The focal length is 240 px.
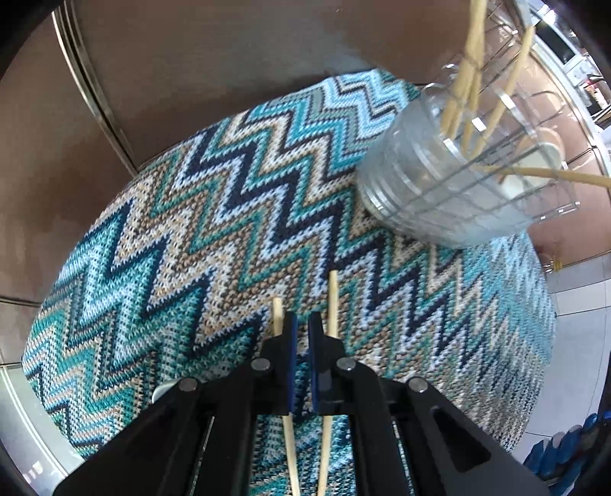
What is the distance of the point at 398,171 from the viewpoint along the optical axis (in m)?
0.122

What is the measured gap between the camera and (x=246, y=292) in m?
0.139

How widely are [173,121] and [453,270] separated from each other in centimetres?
28.3

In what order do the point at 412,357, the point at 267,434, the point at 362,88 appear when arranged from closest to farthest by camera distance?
the point at 267,434 < the point at 412,357 < the point at 362,88

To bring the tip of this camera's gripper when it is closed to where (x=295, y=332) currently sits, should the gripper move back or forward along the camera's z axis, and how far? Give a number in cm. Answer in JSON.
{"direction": "back", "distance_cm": 2.4}

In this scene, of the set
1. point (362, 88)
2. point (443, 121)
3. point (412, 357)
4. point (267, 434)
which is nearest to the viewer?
point (443, 121)

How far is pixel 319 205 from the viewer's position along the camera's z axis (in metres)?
0.163

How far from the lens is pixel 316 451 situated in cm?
12.2

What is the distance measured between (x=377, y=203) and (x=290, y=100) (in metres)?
0.128

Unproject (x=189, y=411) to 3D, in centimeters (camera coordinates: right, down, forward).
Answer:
(-3.4, 4.6, 5.3)

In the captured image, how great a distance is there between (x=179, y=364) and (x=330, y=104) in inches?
9.71

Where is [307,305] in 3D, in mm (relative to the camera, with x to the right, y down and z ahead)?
(3, 31, 146)

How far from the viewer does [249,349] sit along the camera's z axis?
13.2cm

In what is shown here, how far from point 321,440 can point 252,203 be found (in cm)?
17.1

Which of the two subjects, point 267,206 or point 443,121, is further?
point 267,206

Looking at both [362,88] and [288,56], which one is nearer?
[288,56]

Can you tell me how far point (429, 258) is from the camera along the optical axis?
17.7 centimetres

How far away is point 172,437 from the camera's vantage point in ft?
0.137

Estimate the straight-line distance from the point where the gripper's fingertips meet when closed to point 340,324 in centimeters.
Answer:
3.2

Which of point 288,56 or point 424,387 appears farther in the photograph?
point 288,56

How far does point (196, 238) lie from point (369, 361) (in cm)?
14.2

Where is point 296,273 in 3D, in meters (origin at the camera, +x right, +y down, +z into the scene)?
(-0.004, 0.011, 0.148)

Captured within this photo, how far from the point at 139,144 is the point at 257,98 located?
0.124 m

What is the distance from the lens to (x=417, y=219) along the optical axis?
5.73 inches

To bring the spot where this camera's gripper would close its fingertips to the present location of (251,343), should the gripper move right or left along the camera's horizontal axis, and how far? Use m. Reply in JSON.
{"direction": "left", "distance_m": 0.031}

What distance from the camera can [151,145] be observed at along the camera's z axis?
0.526 ft

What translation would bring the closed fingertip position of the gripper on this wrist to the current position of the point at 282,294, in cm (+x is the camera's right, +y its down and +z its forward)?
(-1.2, -1.2, 1.3)
